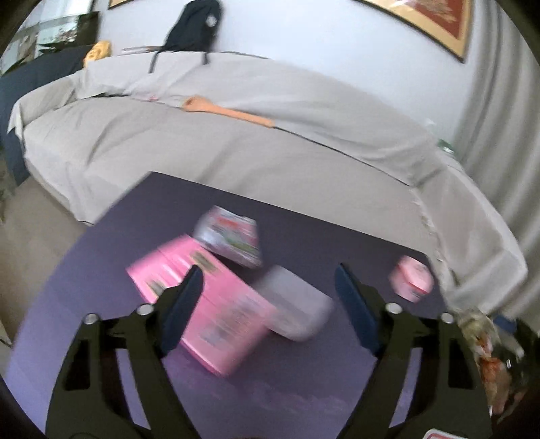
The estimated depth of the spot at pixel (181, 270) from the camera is 15.8 cm.
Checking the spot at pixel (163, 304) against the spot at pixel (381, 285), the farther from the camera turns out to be the spot at pixel (381, 285).
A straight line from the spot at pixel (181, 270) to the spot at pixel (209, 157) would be 38.1 cm long.
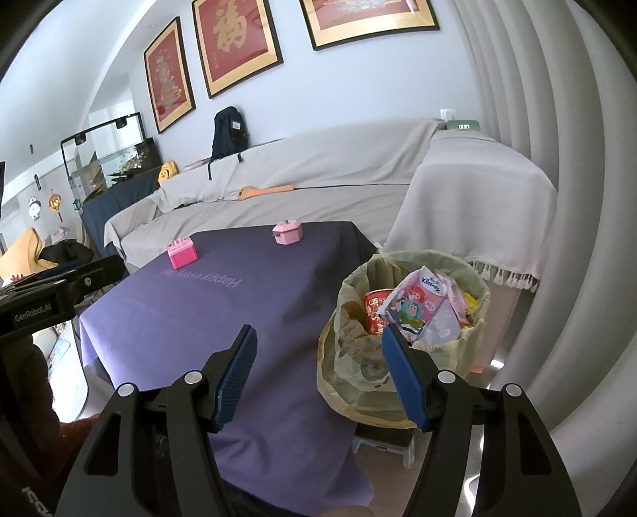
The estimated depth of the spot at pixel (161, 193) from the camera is 187.4 cm.
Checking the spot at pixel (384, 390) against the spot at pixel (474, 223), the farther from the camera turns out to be the spot at pixel (474, 223).
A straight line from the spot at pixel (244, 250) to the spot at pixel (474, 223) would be 50.4 cm long.
